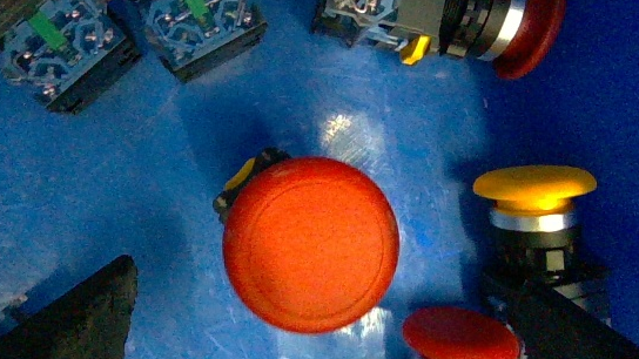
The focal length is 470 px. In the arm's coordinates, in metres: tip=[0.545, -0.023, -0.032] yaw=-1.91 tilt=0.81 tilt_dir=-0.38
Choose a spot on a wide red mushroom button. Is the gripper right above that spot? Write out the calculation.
Wide red mushroom button: at (310, 243)
Going straight down, the gripper lands at: (325, 276)
Offset right in the picture: about -0.004 m
Offset up in the picture: about 0.006 m
Picture right, in the arm's axes = (cos(yaw), sin(yaw)) = (cos(-1.91), sin(-1.91)) = (-0.333, -0.943)
Picture up, in the arm's axes = (-sin(yaw), cos(yaw)) = (0.943, -0.333)
Move = offset right * picture right + offset up * picture up = -0.004 * (-0.333, -0.943) + 0.006 * (0.943, -0.333) = (0.007, 0.002) m
New position = tip + move = (0.545, -0.023) + (0.007, 0.002) = (0.552, -0.021) m
Length of the move = sqrt(0.007^2 + 0.002^2) = 0.007 m
Lined up (within 0.02 m)? 0.007 < 0.02, so yes
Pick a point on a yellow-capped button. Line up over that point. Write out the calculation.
Yellow-capped button: at (533, 190)
Going straight down, the gripper lands at: (325, 276)
Offset right in the picture: about 0.075 m
Offset up in the picture: about 0.032 m
Picture right, in the arm's axes = (cos(yaw), sin(yaw)) = (cos(-1.91), sin(-1.91)) = (-0.333, -0.943)
Picture up, in the arm's axes = (-sin(yaw), cos(yaw)) = (0.943, -0.333)
Move = offset right * picture right + offset up * picture up = 0.075 * (-0.333, -0.943) + 0.032 * (0.943, -0.333) = (0.005, -0.081) m
New position = tip + move = (0.545, -0.023) + (0.005, -0.081) = (0.550, -0.104) m
Length of the move = sqrt(0.005^2 + (-0.081)^2) = 0.081 m
Already lined up (within 0.02 m)? 0.081 >= 0.02, so no
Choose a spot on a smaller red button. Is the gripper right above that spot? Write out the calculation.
Smaller red button: at (459, 343)
Going straight down, the gripper lands at: (325, 276)
Offset right in the picture: about 0.052 m
Offset up in the picture: about -0.016 m
Picture right, in the arm's axes = (cos(yaw), sin(yaw)) = (cos(-1.91), sin(-1.91)) = (-0.333, -0.943)
Picture up, in the arm's axes = (-sin(yaw), cos(yaw)) = (0.943, -0.333)
Move = offset right * picture right + offset up * picture up = 0.052 * (-0.333, -0.943) + (-0.016) * (0.943, -0.333) = (-0.032, -0.044) m
New position = tip + move = (0.545, -0.023) + (-0.032, -0.044) = (0.513, -0.067) m
Length of the move = sqrt((-0.032)^2 + (-0.044)^2) = 0.054 m
Lined up (within 0.02 m)? 0.054 >= 0.02, so no
